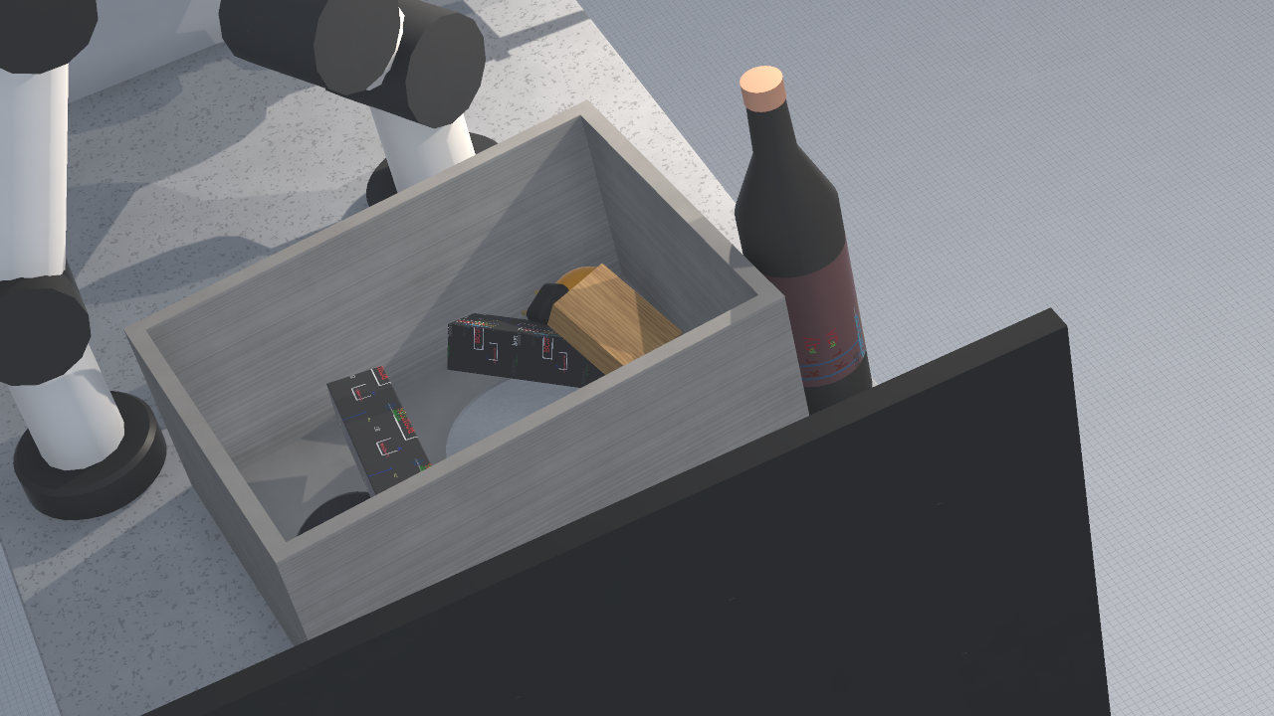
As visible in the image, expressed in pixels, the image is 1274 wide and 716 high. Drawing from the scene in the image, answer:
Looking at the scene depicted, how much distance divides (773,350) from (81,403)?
548 millimetres

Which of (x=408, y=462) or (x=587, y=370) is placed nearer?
(x=408, y=462)

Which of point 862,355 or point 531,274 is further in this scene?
point 531,274

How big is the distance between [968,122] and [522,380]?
1689 millimetres

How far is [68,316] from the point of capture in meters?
1.973

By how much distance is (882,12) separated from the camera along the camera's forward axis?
3860mm

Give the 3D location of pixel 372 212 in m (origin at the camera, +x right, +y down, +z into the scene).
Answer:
(-0.201, -0.111, 2.026)

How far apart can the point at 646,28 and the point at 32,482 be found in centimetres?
201.2

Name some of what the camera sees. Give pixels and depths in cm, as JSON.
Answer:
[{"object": "box", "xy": [376, 430], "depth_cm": 193.3}, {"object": "bottle", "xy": [800, 246], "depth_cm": 189.1}]

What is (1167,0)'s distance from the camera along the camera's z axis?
375.2 cm

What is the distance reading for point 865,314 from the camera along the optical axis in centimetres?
339.7

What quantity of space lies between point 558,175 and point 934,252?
56.79 inches

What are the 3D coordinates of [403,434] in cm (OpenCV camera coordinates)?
(-16.8, 5.5, 191.9)

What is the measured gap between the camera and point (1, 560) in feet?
11.061

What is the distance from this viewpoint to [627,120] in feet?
7.645

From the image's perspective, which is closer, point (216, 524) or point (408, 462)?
point (408, 462)

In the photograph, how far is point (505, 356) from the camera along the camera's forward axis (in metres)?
2.029

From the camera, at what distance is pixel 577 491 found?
1872mm
